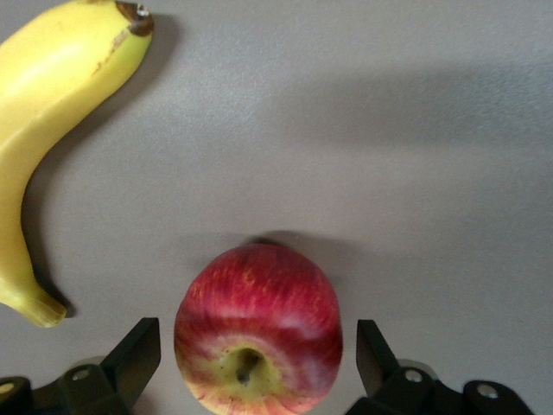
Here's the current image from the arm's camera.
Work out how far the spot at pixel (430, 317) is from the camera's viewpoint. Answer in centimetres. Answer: 17.9 cm
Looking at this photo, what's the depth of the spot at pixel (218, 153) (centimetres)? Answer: 17.0 cm
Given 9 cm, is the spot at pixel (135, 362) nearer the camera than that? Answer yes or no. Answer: no
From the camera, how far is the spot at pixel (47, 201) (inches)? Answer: 7.6 in
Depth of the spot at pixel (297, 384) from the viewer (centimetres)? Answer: 12.5 cm
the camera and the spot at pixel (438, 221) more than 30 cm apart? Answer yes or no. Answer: no
